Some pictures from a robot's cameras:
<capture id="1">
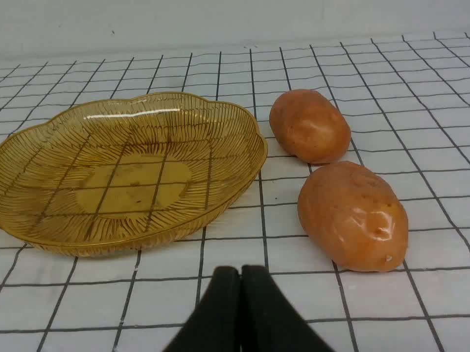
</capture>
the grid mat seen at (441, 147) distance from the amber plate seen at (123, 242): 320 mm.
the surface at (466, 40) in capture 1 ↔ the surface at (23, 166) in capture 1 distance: 636 mm.
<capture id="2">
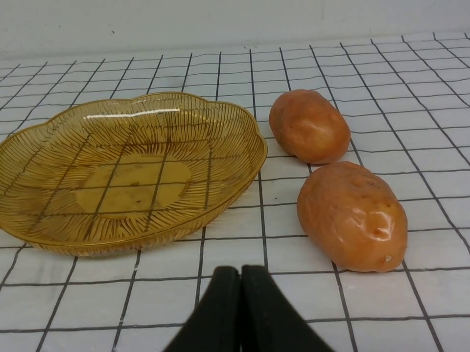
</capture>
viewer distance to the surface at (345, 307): 290 mm.
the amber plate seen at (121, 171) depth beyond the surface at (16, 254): 91 mm.
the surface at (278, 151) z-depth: 455 mm.
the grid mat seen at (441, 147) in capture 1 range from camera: 442 mm.
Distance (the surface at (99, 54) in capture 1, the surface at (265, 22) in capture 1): 280 mm.
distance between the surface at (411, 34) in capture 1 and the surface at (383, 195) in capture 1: 525 mm.
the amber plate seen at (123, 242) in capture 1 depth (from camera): 308 mm.
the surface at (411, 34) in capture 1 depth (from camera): 721 mm.
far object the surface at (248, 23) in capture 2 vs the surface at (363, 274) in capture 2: The surface at (248, 23) in capture 2.
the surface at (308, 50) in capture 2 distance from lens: 691 mm.
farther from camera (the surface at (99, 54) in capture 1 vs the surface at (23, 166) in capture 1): The surface at (99, 54) in capture 1.
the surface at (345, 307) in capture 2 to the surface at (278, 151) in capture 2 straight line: 200 mm.
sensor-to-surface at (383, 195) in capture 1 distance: 292 mm.
